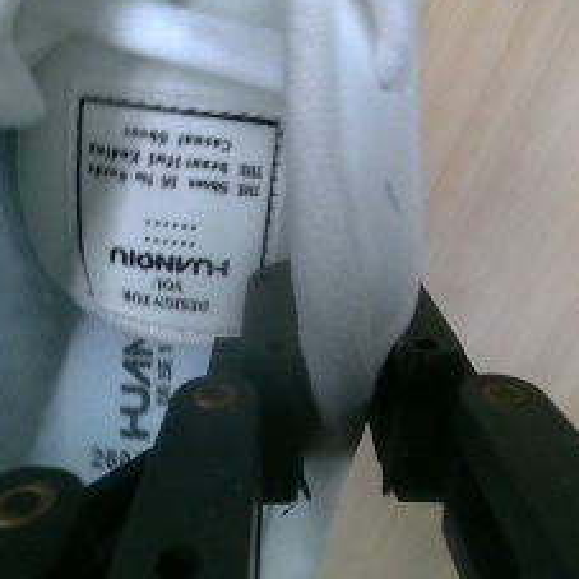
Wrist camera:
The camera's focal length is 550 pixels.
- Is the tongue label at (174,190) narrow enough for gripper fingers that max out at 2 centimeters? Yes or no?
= No
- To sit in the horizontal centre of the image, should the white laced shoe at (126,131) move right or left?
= right
